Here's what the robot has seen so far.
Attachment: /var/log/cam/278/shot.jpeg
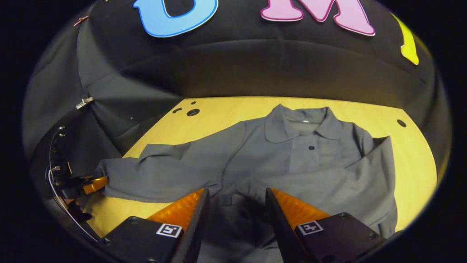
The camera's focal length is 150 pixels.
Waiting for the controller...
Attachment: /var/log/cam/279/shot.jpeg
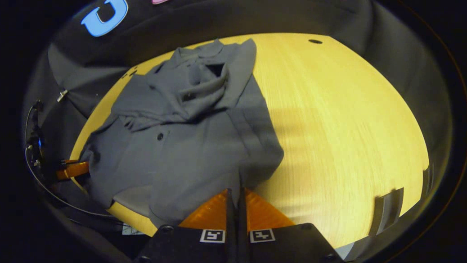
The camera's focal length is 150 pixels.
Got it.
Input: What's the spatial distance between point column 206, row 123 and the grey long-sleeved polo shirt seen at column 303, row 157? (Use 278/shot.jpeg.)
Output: 32.6 cm
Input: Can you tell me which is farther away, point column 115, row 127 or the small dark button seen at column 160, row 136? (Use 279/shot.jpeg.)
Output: point column 115, row 127
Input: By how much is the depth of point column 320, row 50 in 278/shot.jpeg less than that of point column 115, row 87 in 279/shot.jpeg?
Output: 23.4 cm
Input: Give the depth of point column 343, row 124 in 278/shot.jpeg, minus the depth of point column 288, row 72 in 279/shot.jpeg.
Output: 5.6 cm
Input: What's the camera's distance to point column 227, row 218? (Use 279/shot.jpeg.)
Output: 8.9 cm
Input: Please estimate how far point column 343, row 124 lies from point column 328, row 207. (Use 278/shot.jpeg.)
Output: 29.1 cm
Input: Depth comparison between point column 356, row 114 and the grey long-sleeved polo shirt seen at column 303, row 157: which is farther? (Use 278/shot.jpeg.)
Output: point column 356, row 114
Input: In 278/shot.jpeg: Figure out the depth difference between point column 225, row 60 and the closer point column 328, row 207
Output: 25.3 cm
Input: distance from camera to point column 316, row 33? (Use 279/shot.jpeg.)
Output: 44.0 cm
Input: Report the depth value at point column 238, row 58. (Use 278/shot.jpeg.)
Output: 41.7 cm
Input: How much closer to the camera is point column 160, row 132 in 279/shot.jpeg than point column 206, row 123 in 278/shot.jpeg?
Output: 23.3 cm
